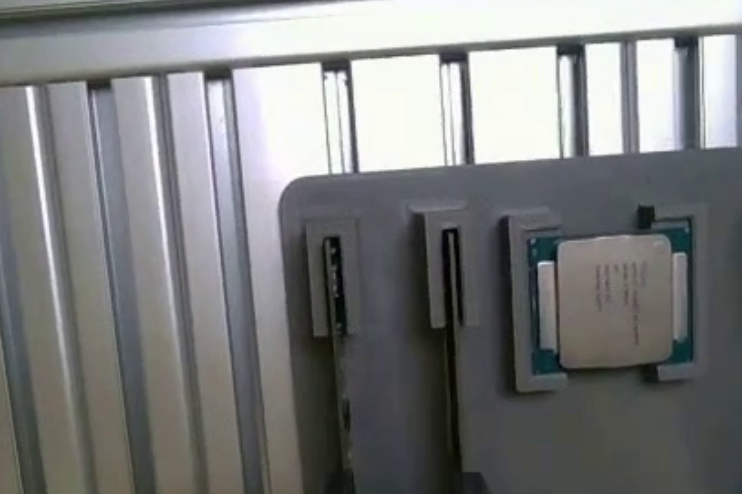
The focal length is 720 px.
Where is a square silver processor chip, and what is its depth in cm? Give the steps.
Position in the image: (613, 277)
Endpoints: (614, 236), (616, 368)
Span in the image = √((616 - 614)² + (368 - 236)²) = 132 px
Actual span ≈ 4.3 cm
Depth = focal length · actual span / span in the image = 720 · 4.3 / 132 = 23.5 cm
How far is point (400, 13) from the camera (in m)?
0.241
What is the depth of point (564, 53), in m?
0.245
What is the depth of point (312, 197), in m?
0.240
